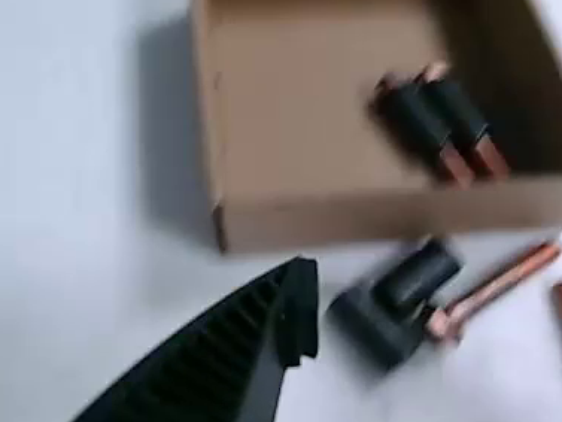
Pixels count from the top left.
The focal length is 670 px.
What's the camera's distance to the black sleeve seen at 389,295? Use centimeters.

26.2 centimeters

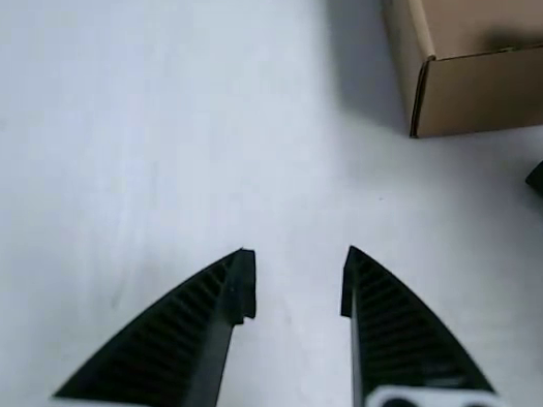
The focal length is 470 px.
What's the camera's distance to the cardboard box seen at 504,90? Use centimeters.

18.3 centimeters

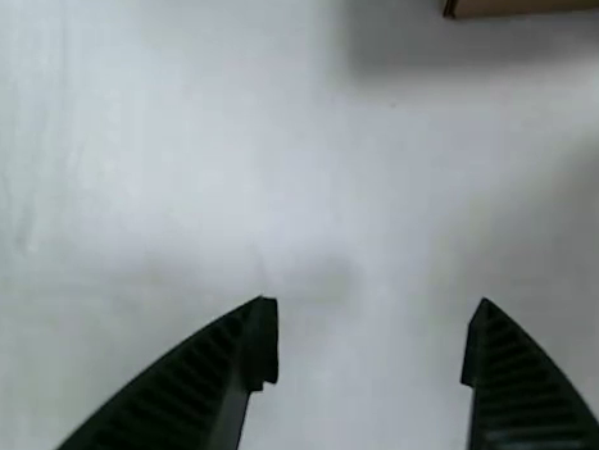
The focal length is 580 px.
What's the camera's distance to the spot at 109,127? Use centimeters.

18.5 centimeters

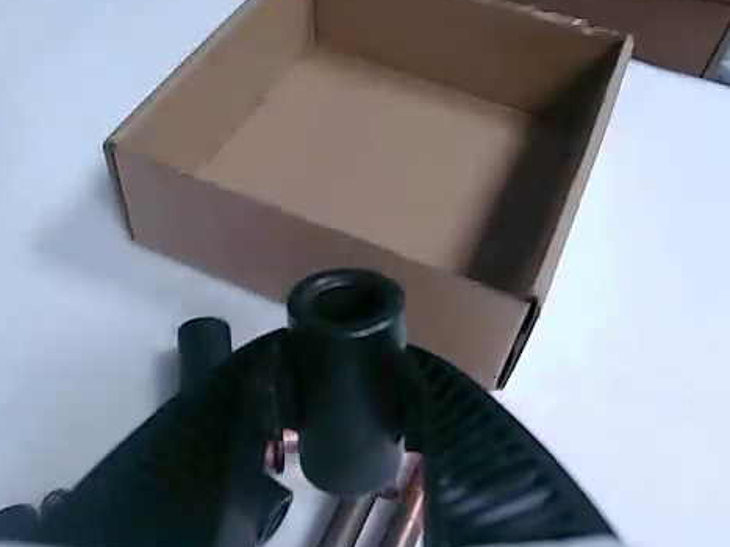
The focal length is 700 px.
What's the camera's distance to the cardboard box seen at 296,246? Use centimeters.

24.3 centimeters

